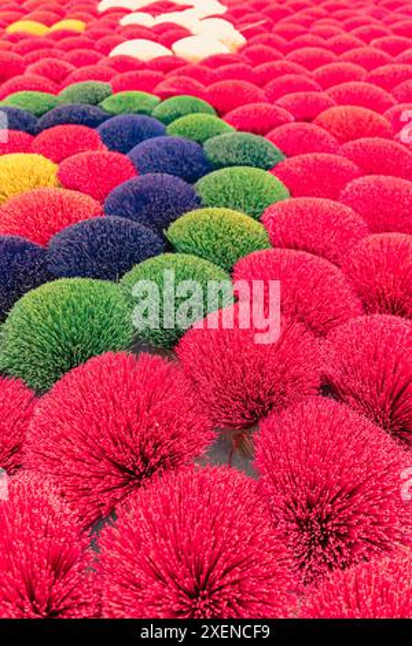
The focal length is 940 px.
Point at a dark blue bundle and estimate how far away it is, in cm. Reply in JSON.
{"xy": [102, 248], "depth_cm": 319.7}
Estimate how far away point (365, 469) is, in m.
2.379
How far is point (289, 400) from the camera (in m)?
2.634
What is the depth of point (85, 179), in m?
3.822
